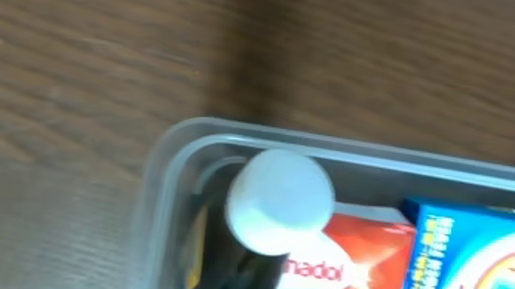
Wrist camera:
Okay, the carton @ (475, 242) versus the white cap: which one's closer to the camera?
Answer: The white cap
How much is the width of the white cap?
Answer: 1.3 inches
